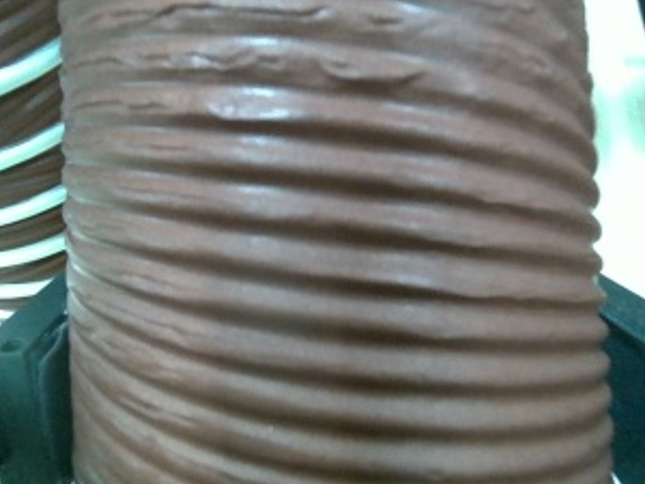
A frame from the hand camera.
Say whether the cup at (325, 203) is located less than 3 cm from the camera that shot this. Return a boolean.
false
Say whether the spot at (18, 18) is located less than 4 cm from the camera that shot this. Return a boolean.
false
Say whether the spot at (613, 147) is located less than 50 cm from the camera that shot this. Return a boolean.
true
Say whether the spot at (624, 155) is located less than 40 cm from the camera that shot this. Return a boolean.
true
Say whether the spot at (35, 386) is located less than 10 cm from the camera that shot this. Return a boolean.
true
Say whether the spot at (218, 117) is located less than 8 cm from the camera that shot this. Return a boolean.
true
